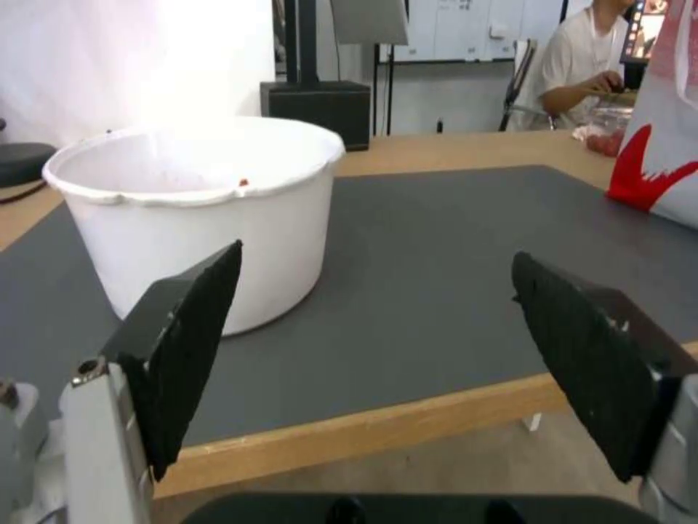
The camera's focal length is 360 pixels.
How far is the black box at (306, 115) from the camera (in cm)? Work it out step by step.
Real size ≈ 20.9 cm
Opposite edges: (262, 115), (369, 115)
Size in the image = 369 - 262 = 107 px
Depth = focal length * real size / size in the image = 360 * 20.9 / 107 = 70.3 cm
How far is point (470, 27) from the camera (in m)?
2.93
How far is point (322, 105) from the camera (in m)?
0.68
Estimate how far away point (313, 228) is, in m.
0.30
